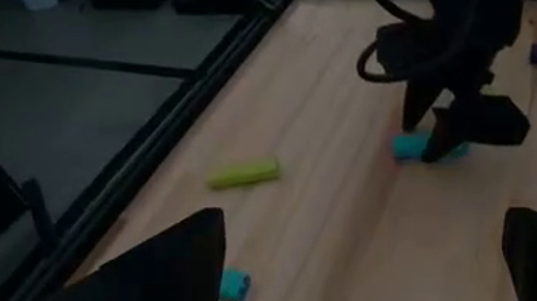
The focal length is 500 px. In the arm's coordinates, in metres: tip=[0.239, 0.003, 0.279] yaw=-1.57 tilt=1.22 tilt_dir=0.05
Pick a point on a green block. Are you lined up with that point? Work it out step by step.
Green block: pixel (250, 172)
Going straight down, the gripper lands: below the picture
Error right in the picture ≈ -0.118 m
Error up in the picture ≈ 0.319 m
Picture right, in the arm's axes = (cos(yaw), sin(yaw)) = (cos(-1.57), sin(-1.57)) = (0.001, -1.000)
Picture up, in the arm's axes = (-sin(yaw), cos(yaw)) = (1.000, 0.001)
Move = error right × picture right + error up × picture up = -0.118 × (0.001, -1.000) + 0.319 × (1.000, 0.001) = (0.319, 0.118) m
Target = tip + move = (0.239, 0.003) + (0.319, 0.118) = (0.558, 0.121) m
Length of the move = √(0.319² + 0.118²) = 0.340 m
Lined up (within 0.02 m)? 0.340 ≥ 0.02, so no
